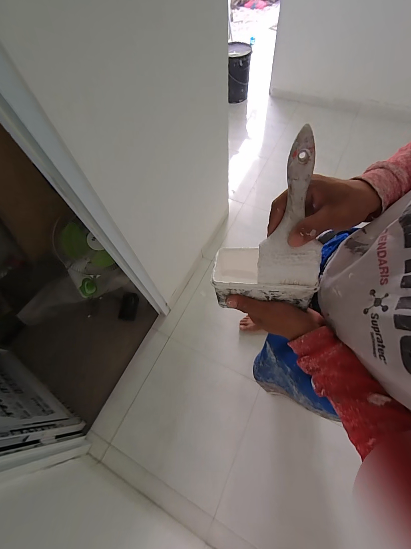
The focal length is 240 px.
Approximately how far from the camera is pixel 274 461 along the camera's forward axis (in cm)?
113.3

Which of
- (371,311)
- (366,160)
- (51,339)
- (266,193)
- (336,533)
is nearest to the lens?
(371,311)

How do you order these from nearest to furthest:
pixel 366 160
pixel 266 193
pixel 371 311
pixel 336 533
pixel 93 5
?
pixel 371 311 → pixel 93 5 → pixel 336 533 → pixel 266 193 → pixel 366 160

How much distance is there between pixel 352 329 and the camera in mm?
279

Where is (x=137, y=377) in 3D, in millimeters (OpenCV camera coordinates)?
(-326, 492, 1217)

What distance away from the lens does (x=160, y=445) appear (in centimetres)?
112.5

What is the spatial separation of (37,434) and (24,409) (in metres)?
0.132

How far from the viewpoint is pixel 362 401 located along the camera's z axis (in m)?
0.285

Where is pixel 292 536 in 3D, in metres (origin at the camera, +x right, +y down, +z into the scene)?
(0.337, 1.003, 1.002)

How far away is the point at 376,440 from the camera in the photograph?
0.900ft

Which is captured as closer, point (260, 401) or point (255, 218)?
point (260, 401)

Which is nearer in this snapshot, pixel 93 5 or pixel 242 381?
pixel 93 5

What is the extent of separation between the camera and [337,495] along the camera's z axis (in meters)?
1.091

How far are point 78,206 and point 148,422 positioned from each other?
1.019 m

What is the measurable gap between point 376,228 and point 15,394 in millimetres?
1299

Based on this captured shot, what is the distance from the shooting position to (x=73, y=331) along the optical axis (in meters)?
1.530

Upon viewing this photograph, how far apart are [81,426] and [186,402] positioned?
0.473 metres

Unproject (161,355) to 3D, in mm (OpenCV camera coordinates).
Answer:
(-221, 399, 1256)

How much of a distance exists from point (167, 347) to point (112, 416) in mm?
371

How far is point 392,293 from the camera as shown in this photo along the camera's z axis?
0.227 meters

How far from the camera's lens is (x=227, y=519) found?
1.008 meters

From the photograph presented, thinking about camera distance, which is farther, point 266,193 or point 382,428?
point 266,193

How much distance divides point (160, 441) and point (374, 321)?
3.884ft
